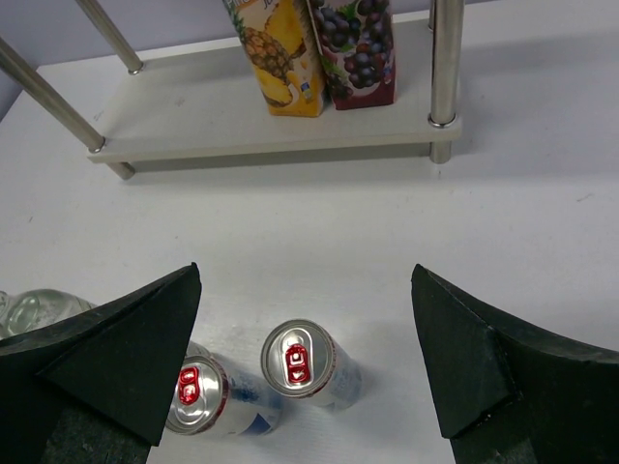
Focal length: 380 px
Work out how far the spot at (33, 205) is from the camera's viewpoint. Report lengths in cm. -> 60.6 centimetres
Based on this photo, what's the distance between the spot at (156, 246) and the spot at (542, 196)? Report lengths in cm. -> 47.2 centimetres
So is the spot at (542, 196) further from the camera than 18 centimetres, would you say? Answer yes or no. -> yes
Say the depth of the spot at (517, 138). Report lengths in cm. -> 45.1 centimetres
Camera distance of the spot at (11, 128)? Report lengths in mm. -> 733 millimetres
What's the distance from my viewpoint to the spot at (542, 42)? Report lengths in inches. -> 20.3 inches
